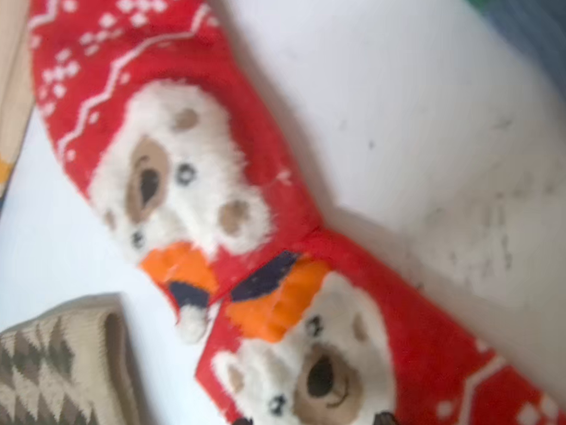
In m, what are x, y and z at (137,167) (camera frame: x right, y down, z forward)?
(-0.041, -0.012, 0.107)

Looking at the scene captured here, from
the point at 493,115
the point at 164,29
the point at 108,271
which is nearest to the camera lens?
the point at 493,115

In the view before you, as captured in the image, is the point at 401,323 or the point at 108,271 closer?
the point at 401,323

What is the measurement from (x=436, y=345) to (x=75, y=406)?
175 millimetres

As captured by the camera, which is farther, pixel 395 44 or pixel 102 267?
pixel 102 267

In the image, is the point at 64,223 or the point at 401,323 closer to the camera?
the point at 401,323

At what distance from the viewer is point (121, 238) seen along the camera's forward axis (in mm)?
116

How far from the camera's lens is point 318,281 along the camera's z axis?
93 mm

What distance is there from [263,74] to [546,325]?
91mm

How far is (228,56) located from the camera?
105 mm

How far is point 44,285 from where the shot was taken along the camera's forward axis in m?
0.181

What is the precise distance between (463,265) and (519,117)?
32mm

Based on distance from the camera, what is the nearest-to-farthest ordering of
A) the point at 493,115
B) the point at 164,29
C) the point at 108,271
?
the point at 493,115
the point at 164,29
the point at 108,271

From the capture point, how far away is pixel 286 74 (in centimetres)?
10.1

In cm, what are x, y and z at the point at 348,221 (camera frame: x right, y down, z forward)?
(1.8, 0.2, 9.8)

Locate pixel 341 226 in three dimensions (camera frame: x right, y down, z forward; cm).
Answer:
(1.6, 0.4, 9.9)

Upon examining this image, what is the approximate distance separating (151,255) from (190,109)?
0.042m

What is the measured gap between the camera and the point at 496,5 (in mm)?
69

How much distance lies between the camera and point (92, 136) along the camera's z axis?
11.7 centimetres

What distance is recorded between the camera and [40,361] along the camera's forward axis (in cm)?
19.0

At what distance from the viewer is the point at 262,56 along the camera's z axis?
10.4 cm

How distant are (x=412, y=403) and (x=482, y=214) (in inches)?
1.73

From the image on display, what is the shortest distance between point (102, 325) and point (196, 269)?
77mm
